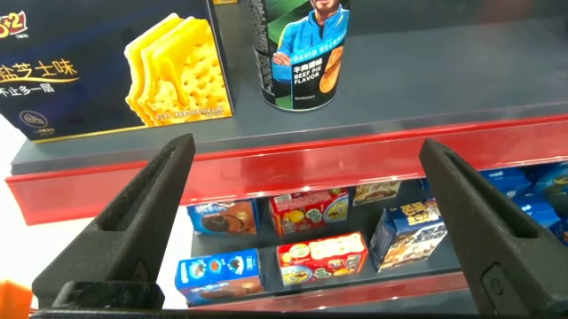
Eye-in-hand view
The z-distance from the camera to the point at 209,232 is 57.2 centimeters.
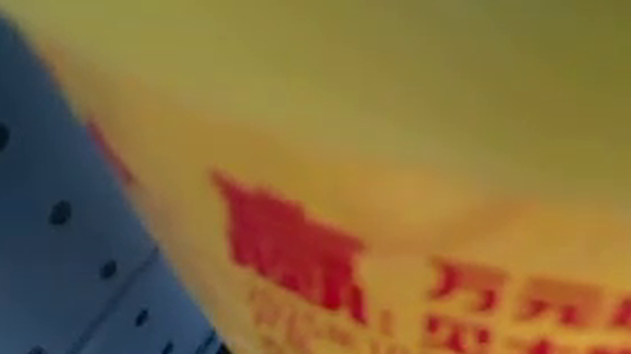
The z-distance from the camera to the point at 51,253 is 15.7 centimeters.
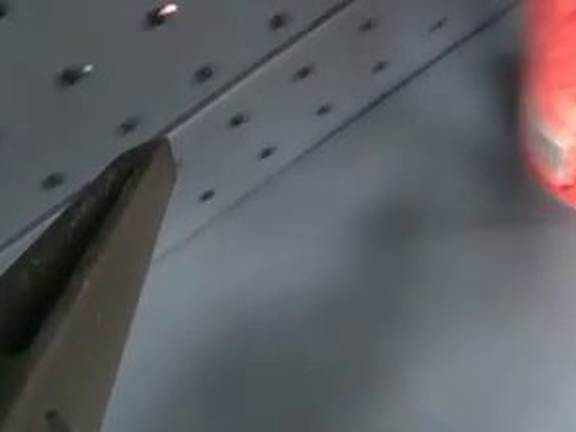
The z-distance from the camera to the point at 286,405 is 20.0 centimeters.
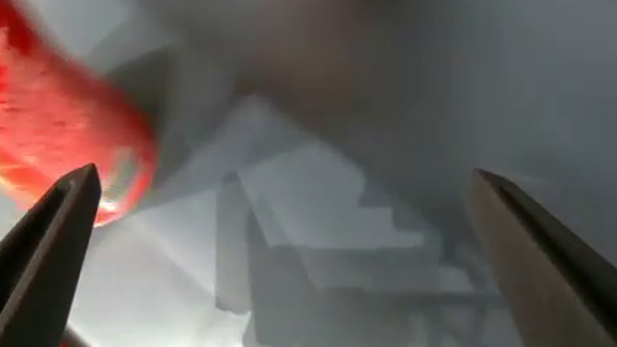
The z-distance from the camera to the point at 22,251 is 8.5 centimeters.
